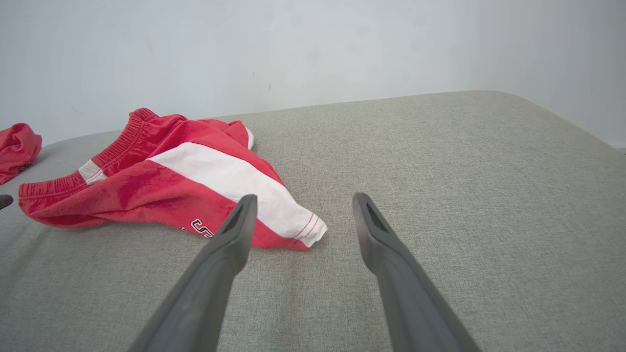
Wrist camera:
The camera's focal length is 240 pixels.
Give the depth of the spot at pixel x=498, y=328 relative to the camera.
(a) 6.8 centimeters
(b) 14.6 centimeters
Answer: b
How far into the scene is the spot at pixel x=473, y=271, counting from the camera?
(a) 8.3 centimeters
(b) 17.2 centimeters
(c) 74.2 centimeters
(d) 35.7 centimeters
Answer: b
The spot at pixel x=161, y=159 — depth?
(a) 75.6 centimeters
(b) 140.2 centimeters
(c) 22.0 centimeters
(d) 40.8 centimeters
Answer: c
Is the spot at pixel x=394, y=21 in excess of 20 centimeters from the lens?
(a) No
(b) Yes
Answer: b
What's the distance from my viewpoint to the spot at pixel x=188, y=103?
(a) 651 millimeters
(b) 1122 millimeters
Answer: a
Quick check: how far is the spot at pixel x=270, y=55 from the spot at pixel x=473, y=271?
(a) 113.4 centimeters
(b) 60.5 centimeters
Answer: b
